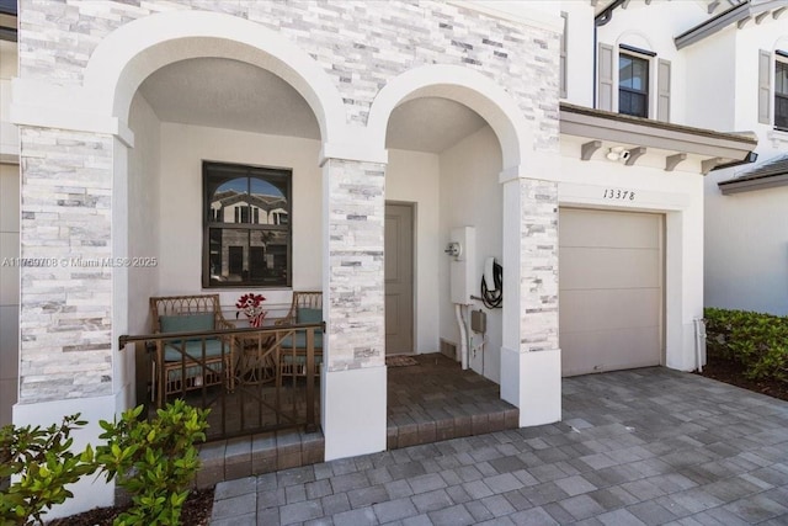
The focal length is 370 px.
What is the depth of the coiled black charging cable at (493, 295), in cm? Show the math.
Edges: (494, 279), (494, 309)
True size ≈ 32.9 cm
Size in the image = 309 - 279 = 30 px
Depth = focal length × true size / size in the image = 370 × 32.9 / 30 = 405.8 cm
